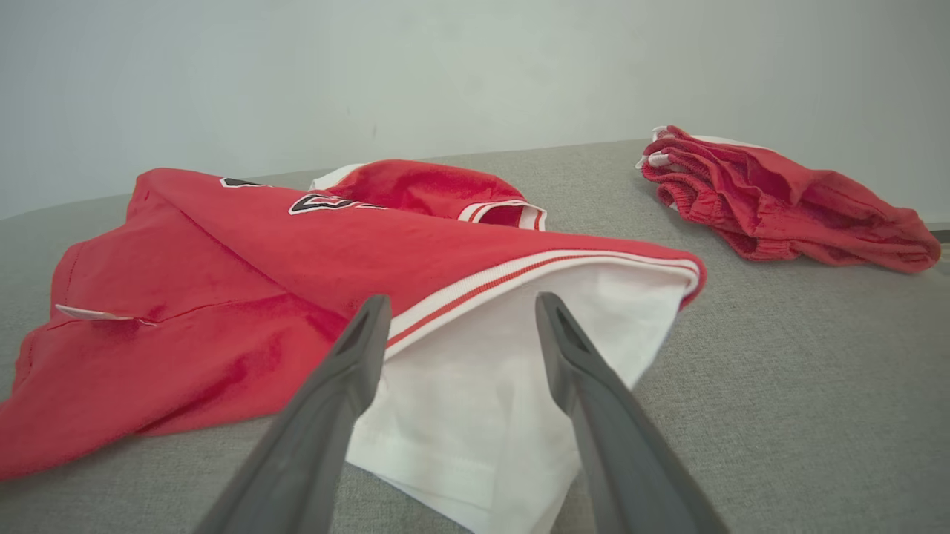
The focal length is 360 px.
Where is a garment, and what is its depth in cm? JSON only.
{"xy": [787, 210], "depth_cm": 23.0}
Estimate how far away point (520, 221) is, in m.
0.269
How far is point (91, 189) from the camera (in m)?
0.621
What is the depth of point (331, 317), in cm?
20.8
